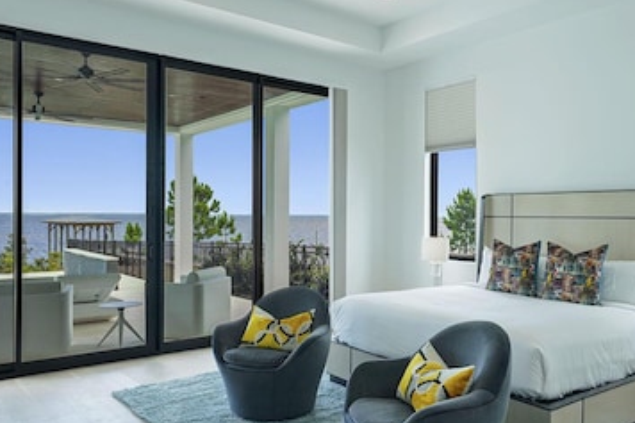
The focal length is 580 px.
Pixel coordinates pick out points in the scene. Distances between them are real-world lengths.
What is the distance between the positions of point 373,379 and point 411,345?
31.4 inches

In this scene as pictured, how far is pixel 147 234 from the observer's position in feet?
17.1

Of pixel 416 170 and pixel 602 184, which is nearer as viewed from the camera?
pixel 602 184

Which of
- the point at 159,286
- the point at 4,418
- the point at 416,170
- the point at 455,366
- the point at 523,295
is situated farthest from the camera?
the point at 416,170

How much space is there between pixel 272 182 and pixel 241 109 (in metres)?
0.82

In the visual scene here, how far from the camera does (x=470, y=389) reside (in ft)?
8.16

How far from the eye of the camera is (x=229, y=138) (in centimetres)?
578

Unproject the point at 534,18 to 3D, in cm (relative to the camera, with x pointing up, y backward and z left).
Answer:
(169, -502, -190)

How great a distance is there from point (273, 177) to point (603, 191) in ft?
10.4

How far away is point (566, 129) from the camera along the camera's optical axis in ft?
16.5

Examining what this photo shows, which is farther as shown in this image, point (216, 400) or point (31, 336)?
point (31, 336)

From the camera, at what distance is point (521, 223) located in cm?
523

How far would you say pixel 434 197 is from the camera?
6435 mm

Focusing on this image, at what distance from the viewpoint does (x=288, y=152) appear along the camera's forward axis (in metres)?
6.22

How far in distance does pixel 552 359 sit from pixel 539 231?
7.46 feet

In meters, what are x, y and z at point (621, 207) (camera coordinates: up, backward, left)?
(0.03, -4.51, -2.42)

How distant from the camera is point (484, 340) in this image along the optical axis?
2.65 m

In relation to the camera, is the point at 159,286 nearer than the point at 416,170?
Yes

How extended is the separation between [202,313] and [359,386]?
3.04m

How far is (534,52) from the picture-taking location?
529 centimetres

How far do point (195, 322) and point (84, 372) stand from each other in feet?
3.68

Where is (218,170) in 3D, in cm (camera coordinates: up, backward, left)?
(40, -566, 97)

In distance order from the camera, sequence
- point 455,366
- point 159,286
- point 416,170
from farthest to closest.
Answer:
1. point 416,170
2. point 159,286
3. point 455,366
